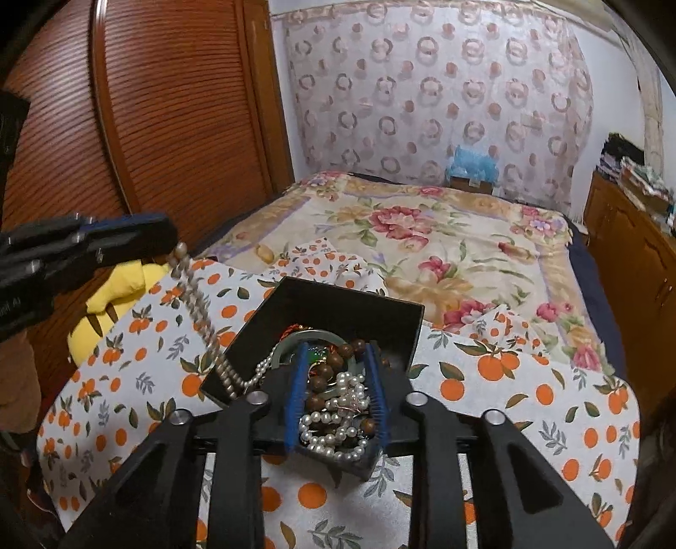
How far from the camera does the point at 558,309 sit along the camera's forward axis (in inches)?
21.44

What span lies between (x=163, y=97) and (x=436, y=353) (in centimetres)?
107.3

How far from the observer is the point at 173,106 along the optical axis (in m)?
0.64

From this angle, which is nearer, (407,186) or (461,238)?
(461,238)

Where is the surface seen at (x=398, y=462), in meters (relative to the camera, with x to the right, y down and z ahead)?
(0.045, 0.130, 0.154)

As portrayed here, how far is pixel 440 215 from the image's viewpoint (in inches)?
39.33

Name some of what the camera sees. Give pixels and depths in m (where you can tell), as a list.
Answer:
- jewelry-filled black box [338, 304]: 0.222 m
- pearl strand [199, 313]

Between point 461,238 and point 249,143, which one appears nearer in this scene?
point 461,238

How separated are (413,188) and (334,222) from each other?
48.4 centimetres

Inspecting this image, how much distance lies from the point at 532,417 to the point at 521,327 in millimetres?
452

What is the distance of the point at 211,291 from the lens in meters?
0.32

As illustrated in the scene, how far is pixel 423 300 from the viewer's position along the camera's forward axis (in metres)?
0.63

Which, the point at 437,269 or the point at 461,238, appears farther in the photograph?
the point at 461,238

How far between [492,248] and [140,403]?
1.00 m

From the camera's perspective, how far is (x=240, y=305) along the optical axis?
0.30m

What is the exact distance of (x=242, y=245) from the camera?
840 millimetres

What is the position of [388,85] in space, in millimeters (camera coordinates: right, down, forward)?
(372, -1418, 1420)

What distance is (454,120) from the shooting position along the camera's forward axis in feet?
4.62
